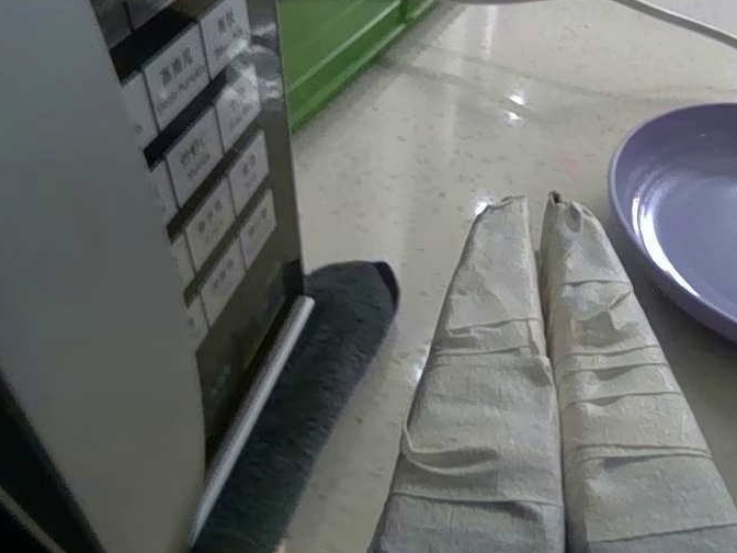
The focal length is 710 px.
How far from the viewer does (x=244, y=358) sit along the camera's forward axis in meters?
0.206

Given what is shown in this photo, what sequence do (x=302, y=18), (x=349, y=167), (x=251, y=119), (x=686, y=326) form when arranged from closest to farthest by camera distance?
(x=251, y=119) < (x=686, y=326) < (x=349, y=167) < (x=302, y=18)

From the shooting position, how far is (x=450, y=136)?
397 mm

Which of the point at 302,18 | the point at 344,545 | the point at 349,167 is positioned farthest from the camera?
the point at 302,18

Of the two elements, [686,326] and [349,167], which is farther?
[349,167]

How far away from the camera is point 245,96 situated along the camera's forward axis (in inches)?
6.86

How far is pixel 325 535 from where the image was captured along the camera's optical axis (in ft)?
0.772

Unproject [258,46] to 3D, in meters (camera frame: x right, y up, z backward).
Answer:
(-0.026, 0.056, -0.176)

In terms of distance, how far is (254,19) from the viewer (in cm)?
17.2

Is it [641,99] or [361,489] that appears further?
[641,99]

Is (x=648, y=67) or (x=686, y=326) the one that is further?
(x=648, y=67)

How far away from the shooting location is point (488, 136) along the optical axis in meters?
0.397

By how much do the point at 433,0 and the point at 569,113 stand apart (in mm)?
147

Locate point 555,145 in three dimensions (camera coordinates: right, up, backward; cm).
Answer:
(10.6, 7.4, -39.0)

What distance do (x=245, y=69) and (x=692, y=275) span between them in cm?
22.8

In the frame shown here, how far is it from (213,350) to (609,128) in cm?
30.2

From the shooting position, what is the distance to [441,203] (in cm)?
35.5

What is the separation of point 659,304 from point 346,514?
0.165 metres

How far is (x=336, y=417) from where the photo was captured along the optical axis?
0.251m

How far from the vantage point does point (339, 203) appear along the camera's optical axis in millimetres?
356

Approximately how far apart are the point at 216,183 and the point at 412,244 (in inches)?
6.87

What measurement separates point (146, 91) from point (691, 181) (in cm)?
30.6

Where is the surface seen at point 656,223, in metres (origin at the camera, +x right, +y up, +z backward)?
(0.140, 0.026, -0.330)
